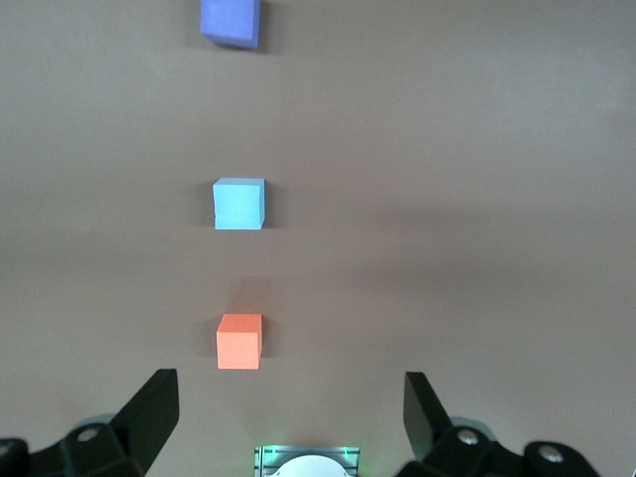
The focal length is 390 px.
Depth aside, aligning with the blue block located at [239, 198] needs a move of 9.1 cm left and 7.4 cm up.
Compared with the fingertips, the orange block located at [239, 333] sits off to the side by 10.4 cm left.
Depth-wise, along the approach, the blue block located at [239, 198] lies in front of the fingers by 34.8 cm.
